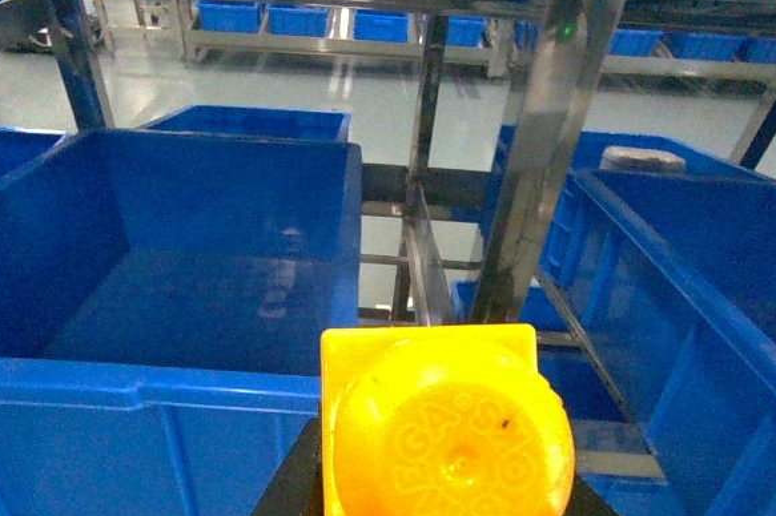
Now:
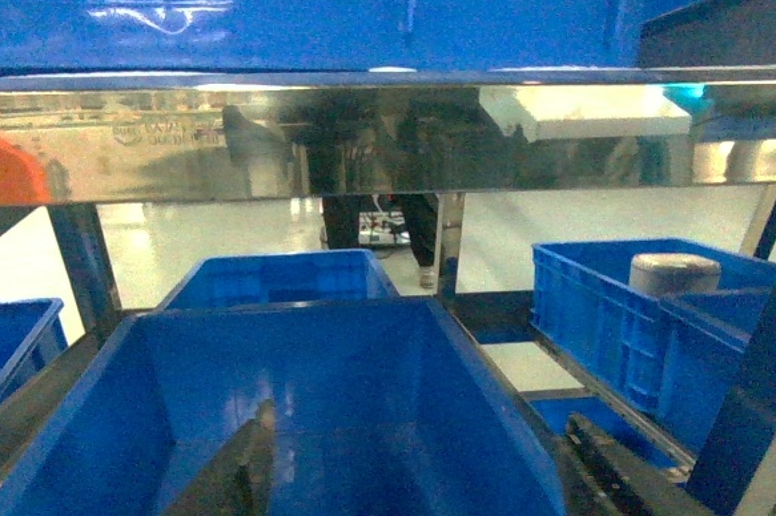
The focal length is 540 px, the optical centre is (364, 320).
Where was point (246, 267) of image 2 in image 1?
[232, 116]
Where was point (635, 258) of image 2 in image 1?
[607, 149]
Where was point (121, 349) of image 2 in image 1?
[72, 149]
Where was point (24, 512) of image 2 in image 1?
out of view
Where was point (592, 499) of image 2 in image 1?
on the gripper
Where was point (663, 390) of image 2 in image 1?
[566, 260]
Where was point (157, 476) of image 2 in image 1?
[105, 267]
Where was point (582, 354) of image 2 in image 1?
hidden
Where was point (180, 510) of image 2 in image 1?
on the gripper
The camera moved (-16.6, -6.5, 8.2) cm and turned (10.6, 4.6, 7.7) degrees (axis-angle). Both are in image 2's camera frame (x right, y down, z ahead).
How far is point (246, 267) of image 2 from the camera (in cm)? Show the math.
In image 1: (232, 116)
Lens distortion: small
Corrected for the turn = (232, 116) rotated by (-10.6, -4.6, -7.7) degrees = (173, 242)
Parallax in x = 173 - 246 = -73 px
Pixels from centre = 173 - 364 = -191 px
Depth = (focal length × move right - pixels from centre × move ahead) / parallax = (540 × (-16.6) - (-191) × 8.2) / (-73) = (-8964 - (-1566.2)) / (-73) = -7397.8 / (-73) = 101.3 cm
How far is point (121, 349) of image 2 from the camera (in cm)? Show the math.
In image 1: (72, 149)
Lens distortion: small
Corrected for the turn = (72, 149) rotated by (-10.6, -4.6, -7.7) degrees = (10, 292)
Parallax in x = 10 - 121 = -111 px
Pixels from centre = 10 - 364 = -354 px
Depth = (focal length × move right - pixels from centre × move ahead) / parallax = (540 × (-16.6) - (-354) × 8.2) / (-111) = (-8964 - (-2902.8)) / (-111) = -6061.2 / (-111) = 54.6 cm
